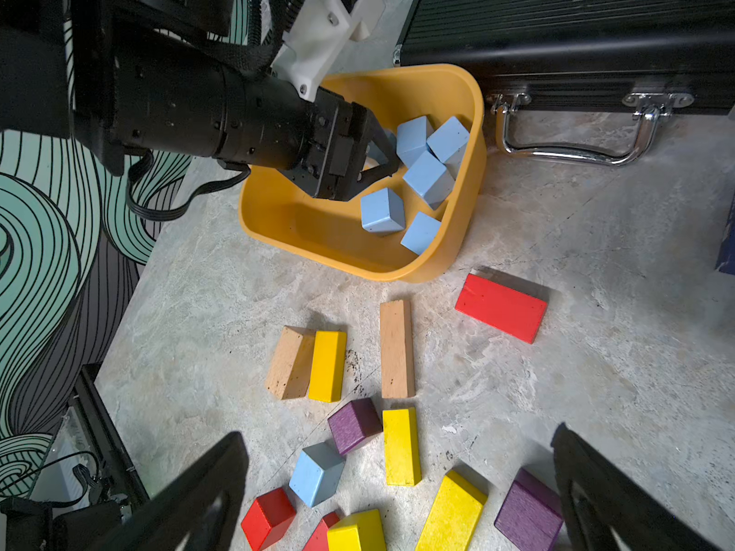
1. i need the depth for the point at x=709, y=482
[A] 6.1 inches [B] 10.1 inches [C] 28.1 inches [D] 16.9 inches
[A] 6.1 inches
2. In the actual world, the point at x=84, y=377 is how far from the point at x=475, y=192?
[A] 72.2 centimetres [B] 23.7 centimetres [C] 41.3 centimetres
[A] 72.2 centimetres
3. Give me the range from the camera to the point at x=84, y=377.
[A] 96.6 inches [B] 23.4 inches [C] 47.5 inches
[B] 23.4 inches
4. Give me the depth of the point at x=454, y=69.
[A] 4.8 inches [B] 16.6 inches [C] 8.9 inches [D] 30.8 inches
[C] 8.9 inches
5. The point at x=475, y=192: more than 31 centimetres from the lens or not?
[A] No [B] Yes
[A] No
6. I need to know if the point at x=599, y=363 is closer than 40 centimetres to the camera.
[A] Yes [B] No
[A] Yes
